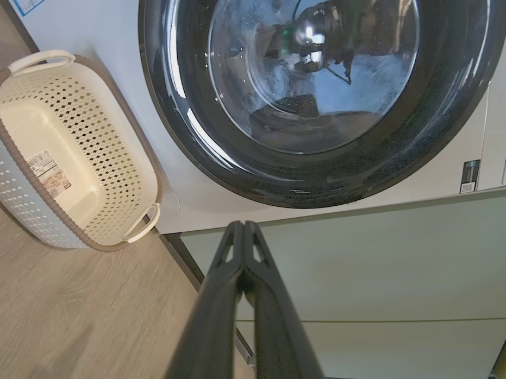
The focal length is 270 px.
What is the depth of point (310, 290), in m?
0.72
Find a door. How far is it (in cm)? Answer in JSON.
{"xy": [332, 188], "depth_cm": 46.5}
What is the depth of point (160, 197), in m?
0.55
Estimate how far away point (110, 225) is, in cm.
51.1
